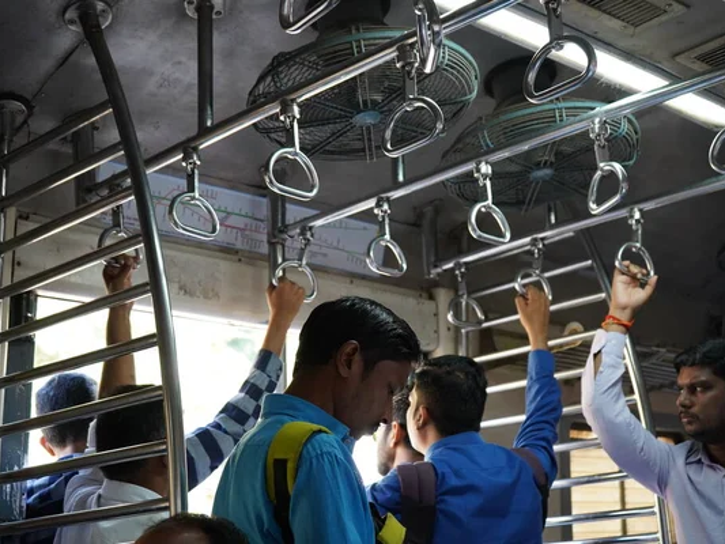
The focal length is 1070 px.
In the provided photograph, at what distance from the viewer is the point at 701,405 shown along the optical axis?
3.91 metres

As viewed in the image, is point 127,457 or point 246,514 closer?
point 246,514

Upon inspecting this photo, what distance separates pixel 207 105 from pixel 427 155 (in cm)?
167

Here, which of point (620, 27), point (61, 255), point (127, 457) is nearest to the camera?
point (127, 457)

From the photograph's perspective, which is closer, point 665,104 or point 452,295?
point 665,104

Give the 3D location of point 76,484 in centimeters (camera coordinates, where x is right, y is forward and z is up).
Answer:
(-96, 361, -72)

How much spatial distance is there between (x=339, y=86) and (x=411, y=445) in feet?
4.47

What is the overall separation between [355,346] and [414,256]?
3346mm

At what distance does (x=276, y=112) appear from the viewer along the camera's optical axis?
3246 millimetres

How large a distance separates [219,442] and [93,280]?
4.51ft

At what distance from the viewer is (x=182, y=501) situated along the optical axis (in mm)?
2801

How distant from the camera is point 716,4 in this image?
3636 millimetres

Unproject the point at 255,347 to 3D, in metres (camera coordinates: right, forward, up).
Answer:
(-0.52, 5.19, -0.37)

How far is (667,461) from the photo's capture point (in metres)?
4.01

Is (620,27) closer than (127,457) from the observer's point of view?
No

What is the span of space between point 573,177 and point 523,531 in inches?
57.2

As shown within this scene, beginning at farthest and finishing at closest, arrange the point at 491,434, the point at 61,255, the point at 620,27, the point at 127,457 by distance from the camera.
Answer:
the point at 491,434 > the point at 61,255 > the point at 620,27 > the point at 127,457

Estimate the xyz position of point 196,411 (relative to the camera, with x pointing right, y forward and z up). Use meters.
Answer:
(-0.78, 5.06, -0.66)

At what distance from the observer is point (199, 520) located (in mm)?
2010

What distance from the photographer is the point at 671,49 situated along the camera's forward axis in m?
3.91

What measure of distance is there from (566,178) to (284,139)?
112cm

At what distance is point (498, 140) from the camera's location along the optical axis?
3.85m

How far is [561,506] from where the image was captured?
588 centimetres
